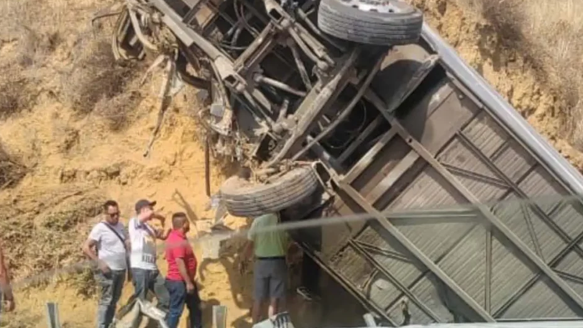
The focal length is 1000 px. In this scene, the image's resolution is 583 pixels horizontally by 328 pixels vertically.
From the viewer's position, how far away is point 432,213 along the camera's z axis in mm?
7340

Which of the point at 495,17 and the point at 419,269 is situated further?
the point at 495,17

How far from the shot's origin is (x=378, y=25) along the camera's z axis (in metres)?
7.13

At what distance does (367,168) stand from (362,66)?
838 mm

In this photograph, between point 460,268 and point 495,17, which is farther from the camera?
point 495,17

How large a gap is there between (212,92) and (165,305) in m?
1.81

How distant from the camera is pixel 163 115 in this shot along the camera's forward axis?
10753mm

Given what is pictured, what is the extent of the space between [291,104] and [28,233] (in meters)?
3.82

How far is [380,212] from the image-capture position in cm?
784

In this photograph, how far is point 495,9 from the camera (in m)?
11.5

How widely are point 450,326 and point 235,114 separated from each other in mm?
3897

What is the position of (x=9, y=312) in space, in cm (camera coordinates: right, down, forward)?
(-246, 130, 866)

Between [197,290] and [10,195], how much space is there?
3127 mm

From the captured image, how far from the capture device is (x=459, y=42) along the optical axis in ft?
37.2

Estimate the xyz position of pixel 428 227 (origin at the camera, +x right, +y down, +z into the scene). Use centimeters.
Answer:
(107, 49, 776)

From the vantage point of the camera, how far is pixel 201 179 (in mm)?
10667

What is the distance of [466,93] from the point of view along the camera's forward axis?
25.3ft

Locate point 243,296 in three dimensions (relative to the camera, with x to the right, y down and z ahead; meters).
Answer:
(-0.44, 1.22, 9.12)

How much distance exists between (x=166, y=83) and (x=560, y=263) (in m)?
3.52

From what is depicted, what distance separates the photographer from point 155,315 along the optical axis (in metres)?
6.72

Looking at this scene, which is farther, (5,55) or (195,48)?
(5,55)
